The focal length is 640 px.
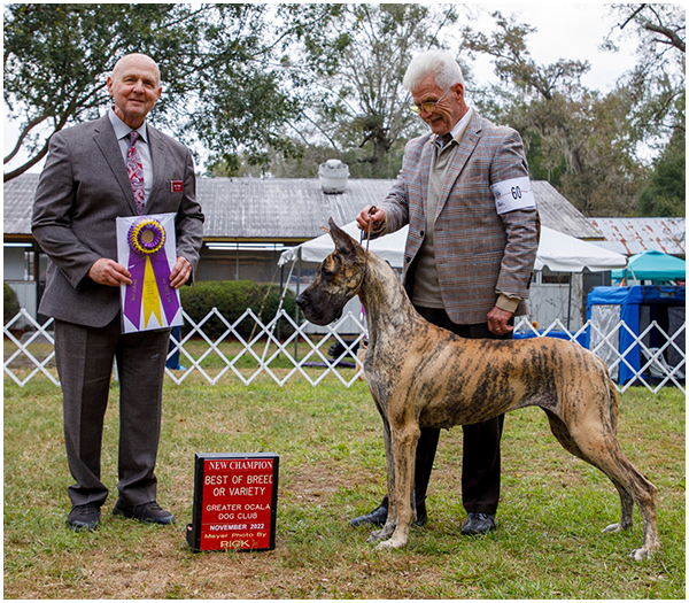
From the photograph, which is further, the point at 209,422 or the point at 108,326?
the point at 209,422

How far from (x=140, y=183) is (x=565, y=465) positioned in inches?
141

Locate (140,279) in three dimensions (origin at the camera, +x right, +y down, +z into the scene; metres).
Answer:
(-1.02, -0.11, 3.17)

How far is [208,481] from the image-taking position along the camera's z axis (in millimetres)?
2869

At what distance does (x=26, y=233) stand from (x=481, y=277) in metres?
15.7

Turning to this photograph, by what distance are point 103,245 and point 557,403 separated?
90.0 inches

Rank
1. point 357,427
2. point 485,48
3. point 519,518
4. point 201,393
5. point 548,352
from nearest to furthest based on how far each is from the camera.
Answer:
point 548,352 < point 519,518 < point 357,427 < point 201,393 < point 485,48

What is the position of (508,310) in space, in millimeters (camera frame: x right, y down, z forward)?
(771, 43, 2998)

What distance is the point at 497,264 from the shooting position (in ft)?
10.00

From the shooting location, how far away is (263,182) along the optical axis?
779 inches

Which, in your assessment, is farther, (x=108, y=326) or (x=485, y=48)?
(x=485, y=48)

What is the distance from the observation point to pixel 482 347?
9.52 feet

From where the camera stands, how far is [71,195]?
10.2ft

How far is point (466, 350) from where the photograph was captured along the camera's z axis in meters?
2.89

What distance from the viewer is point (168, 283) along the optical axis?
328 centimetres

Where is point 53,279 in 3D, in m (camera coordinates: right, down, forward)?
(-1.46, -0.11, 3.19)

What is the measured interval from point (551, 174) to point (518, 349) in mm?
30400

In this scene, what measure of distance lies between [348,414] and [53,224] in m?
4.15

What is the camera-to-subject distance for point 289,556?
2.84m

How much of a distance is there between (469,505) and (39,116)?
9.75 meters

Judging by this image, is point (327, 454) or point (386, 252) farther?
point (386, 252)

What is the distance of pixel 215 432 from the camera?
5676 millimetres

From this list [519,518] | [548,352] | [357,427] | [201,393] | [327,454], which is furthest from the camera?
[201,393]
